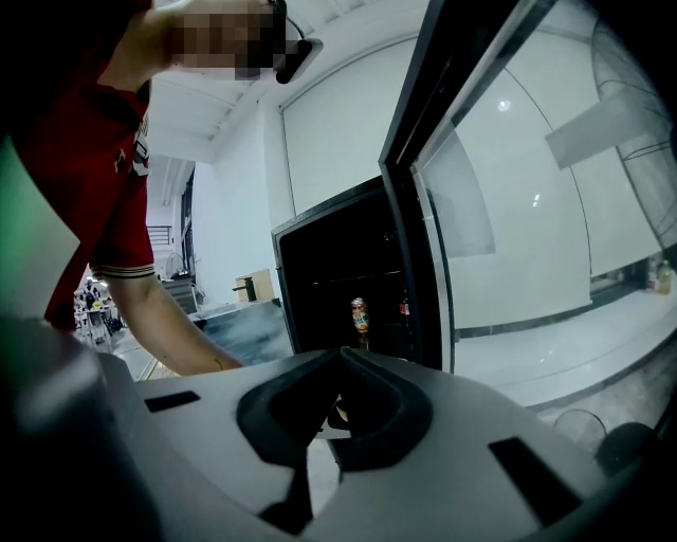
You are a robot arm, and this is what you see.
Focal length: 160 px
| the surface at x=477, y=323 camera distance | 13 centimetres |
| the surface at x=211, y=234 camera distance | 172 centimetres |
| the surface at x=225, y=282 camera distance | 155 centimetres |
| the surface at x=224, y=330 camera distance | 68 centimetres |
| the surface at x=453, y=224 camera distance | 14 centimetres |
